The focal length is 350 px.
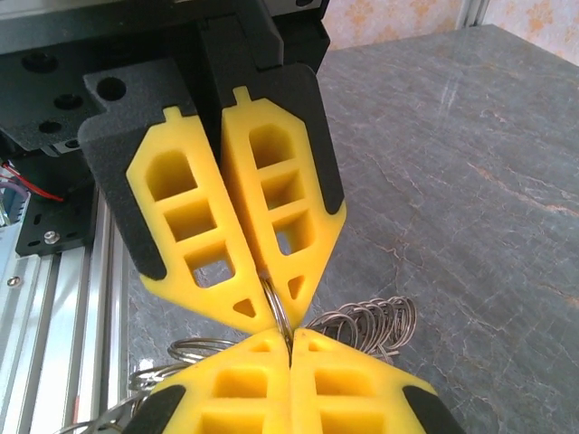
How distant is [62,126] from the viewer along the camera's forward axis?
99 mm

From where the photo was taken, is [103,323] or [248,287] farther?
[103,323]

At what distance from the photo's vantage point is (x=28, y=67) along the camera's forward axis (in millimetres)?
79

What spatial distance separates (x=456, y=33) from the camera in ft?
2.240

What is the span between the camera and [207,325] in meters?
0.287

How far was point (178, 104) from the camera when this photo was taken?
85 millimetres

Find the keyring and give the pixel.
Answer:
[279, 311]

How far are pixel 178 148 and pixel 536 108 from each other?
563mm

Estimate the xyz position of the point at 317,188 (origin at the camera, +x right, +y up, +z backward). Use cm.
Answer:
(0.7, 0.7, -9.7)

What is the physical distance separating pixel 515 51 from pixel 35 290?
30.74 inches

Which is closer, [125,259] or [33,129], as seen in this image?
[33,129]

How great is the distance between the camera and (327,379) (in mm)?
71

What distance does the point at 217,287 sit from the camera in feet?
0.291

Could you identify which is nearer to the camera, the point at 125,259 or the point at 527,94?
the point at 125,259

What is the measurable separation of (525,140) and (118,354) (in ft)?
1.646

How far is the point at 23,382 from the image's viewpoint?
0.263m

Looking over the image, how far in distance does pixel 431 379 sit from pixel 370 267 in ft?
0.337

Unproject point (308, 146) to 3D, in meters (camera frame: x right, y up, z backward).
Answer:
(0.004, 0.018, -0.095)
